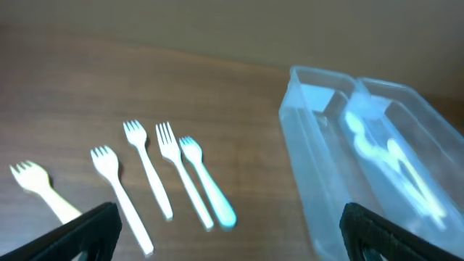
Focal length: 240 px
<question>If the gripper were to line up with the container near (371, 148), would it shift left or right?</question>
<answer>right</answer>
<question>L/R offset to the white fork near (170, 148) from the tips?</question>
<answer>9.3 cm to the left</answer>
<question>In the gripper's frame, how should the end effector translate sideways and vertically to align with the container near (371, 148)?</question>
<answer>25.2 cm to the right and 14.4 cm down</answer>
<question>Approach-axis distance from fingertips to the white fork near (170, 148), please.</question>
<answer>around 23.4 cm</answer>
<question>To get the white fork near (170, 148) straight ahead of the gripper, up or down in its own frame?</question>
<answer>down</answer>
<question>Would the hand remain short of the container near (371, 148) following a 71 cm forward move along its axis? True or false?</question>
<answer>false</answer>
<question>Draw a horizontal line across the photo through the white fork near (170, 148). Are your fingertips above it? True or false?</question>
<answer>false</answer>
